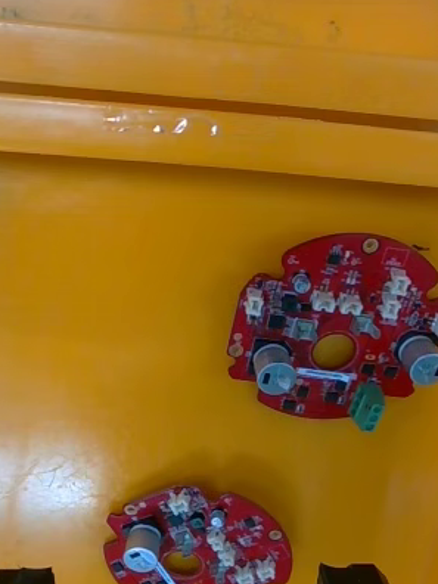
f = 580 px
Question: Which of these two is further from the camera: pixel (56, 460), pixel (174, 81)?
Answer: Pixel (56, 460) is further away.

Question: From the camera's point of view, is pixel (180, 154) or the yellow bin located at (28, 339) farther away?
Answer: It's the yellow bin located at (28, 339).

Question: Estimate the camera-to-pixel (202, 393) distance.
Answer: Looks like 26.0 cm.

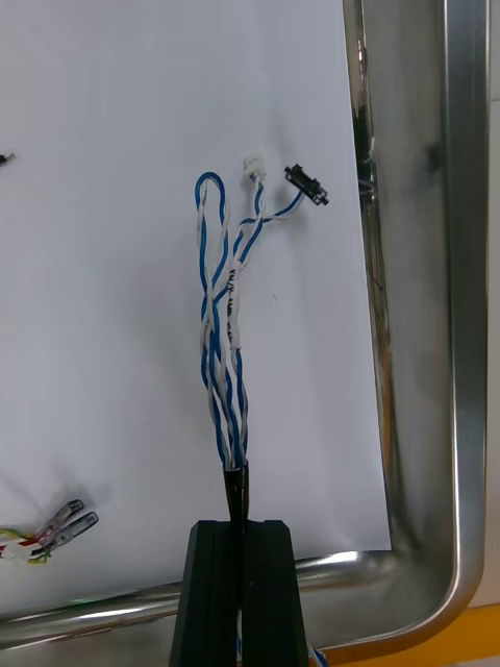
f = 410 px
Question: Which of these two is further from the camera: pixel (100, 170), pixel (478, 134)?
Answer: Pixel (100, 170) is further away.

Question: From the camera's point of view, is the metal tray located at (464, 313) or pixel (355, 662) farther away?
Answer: It's pixel (355, 662).

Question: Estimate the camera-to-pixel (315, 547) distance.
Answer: Looks like 17.4 cm.

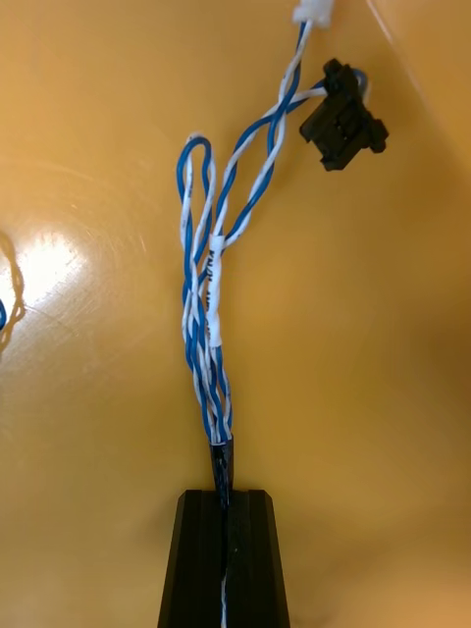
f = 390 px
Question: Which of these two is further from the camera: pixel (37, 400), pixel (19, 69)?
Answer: Pixel (37, 400) is further away.

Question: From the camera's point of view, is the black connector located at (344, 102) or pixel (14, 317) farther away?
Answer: It's pixel (14, 317).

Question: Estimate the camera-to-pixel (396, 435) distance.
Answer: Looks like 9.2 cm.

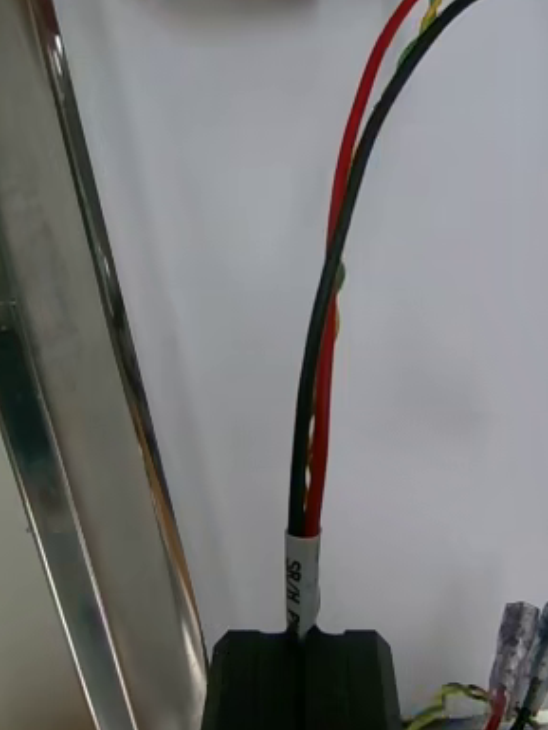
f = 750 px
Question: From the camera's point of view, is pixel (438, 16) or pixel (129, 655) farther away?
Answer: It's pixel (129, 655).

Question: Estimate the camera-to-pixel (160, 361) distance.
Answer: Looks like 18.6 cm.

